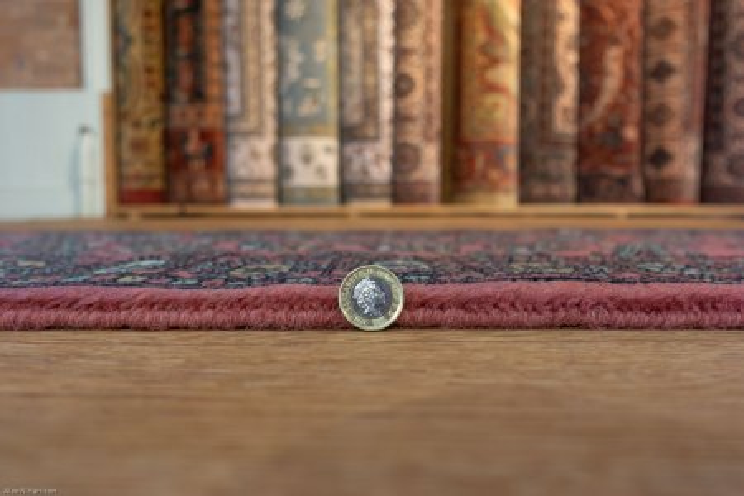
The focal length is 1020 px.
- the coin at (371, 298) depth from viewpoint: 15 inches
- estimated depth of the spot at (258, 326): 14 inches
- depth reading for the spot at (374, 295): 15 inches
